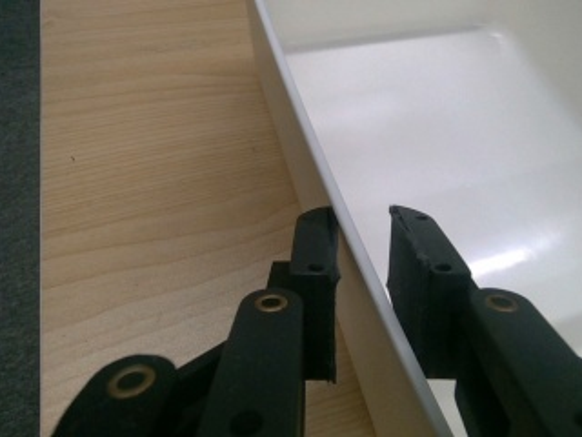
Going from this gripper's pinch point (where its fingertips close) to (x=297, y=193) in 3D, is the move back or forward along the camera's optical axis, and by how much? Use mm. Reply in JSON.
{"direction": "forward", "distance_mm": 88}

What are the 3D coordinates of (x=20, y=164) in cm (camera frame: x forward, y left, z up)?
(94.2, 61.3, 12.2)

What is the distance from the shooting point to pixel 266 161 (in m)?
0.214

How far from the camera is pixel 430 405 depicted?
0.230 feet

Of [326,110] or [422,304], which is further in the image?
[326,110]

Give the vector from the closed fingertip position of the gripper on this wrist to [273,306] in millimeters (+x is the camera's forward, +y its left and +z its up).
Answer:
(-40, 21, -9)

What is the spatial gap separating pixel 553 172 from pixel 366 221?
0.376ft

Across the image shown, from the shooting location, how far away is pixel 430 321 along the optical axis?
0.250 feet

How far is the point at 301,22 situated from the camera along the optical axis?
0.792 feet

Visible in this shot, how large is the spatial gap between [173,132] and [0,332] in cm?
75.8

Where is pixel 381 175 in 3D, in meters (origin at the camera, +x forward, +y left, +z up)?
(0.210, -0.049, 0.023)

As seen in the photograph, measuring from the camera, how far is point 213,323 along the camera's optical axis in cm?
17.1

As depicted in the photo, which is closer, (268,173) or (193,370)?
(193,370)

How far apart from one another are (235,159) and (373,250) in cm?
8.7

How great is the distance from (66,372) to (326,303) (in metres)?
0.134

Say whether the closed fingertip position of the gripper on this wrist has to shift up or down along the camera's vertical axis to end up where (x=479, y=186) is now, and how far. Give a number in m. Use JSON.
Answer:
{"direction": "up", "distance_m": 0.025}

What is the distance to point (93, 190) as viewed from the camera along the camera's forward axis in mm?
202

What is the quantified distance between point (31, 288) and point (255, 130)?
0.775m

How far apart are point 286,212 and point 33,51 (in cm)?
124.2

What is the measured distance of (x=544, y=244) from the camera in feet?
0.625

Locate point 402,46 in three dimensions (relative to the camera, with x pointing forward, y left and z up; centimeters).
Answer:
(25.7, -7.4, 11.4)

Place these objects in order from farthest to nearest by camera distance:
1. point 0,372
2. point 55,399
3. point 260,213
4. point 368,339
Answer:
point 0,372
point 260,213
point 55,399
point 368,339

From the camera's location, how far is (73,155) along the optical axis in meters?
0.212

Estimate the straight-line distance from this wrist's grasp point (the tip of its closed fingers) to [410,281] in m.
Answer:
0.030

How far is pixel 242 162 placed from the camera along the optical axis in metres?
0.213

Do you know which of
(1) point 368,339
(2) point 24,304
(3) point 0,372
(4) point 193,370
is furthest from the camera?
(2) point 24,304

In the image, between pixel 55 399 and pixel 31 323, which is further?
pixel 31 323
